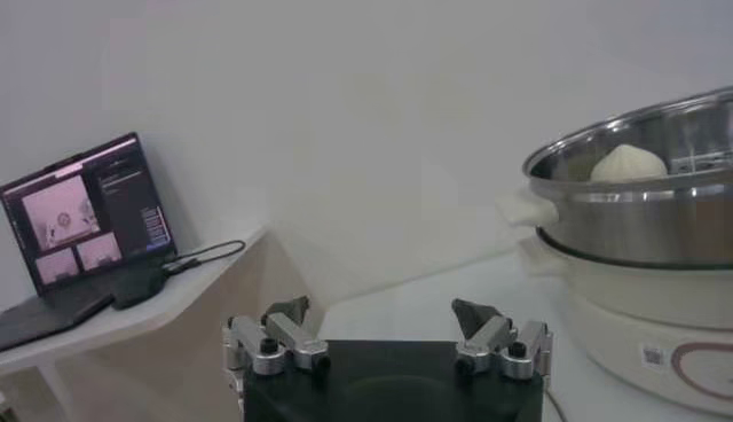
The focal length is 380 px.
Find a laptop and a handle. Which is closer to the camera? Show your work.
Laptop: pixel (83, 206), depth ≈ 74.8 cm
Handle: pixel (525, 209), depth ≈ 37.5 cm
Comparison: 37.5 < 74.8
Answer: handle
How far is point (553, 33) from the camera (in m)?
0.613
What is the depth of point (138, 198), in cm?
72.9
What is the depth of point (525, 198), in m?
0.391
